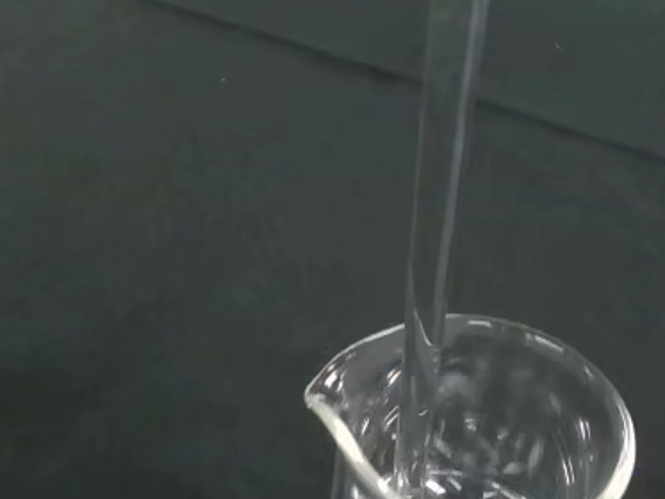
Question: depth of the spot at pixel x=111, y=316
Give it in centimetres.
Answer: 40.8 centimetres.

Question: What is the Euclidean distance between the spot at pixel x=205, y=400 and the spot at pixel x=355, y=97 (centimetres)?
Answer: 20.8 centimetres.

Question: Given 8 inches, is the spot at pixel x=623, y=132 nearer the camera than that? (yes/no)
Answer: No.

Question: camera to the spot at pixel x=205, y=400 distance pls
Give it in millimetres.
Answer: 379 millimetres.

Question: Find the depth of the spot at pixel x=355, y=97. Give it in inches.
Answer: 21.0 inches.

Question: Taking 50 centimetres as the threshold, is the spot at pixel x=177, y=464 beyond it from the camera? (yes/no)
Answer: No.

